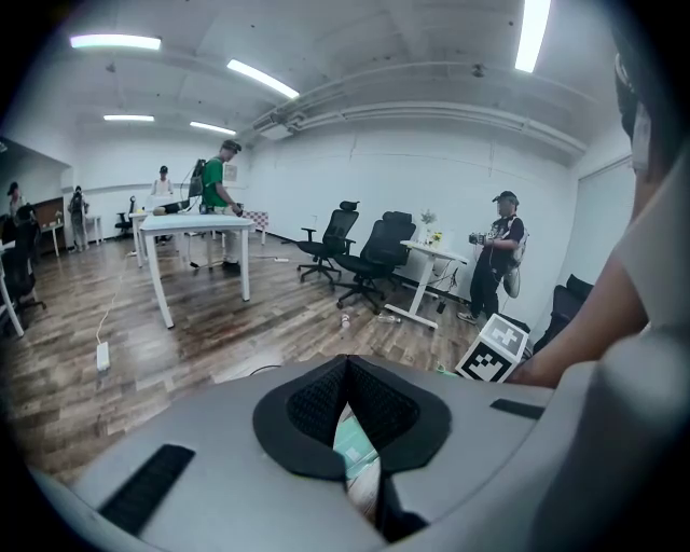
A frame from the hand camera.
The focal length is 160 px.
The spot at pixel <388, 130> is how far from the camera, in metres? About 2.281 metres.
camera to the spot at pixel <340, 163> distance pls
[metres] Close to 2.901 metres.
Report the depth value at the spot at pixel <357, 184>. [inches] Maybe 110.8 inches.
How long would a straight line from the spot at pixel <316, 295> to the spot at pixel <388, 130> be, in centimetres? About 303.5 centimetres.
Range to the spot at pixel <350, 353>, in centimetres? The spot at pixel <350, 353> sits about 108.5 centimetres away.
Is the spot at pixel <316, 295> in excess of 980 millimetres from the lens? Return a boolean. true
